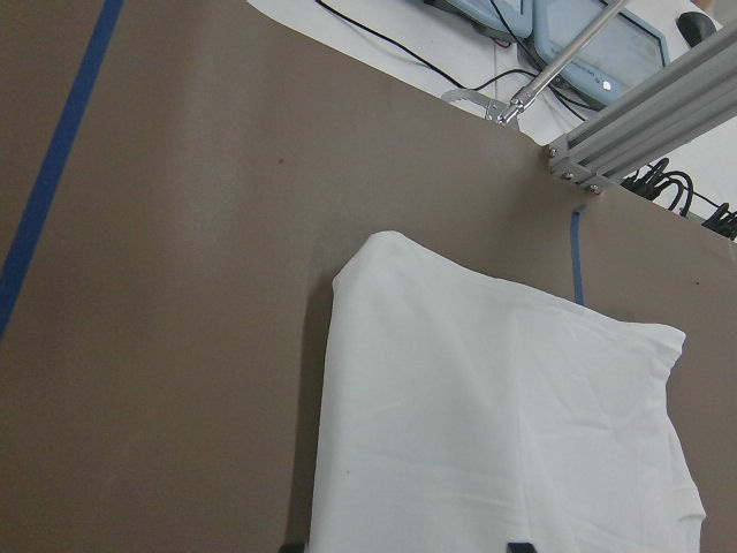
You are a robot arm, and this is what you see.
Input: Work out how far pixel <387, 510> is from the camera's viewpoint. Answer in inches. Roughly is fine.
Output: around 12 inches
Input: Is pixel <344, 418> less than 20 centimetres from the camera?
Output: no
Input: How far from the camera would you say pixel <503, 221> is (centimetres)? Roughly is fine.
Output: around 45 centimetres
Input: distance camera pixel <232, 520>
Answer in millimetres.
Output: around 272 millimetres
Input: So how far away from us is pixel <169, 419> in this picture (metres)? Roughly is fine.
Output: around 0.27 metres
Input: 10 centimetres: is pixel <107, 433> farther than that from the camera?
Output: yes
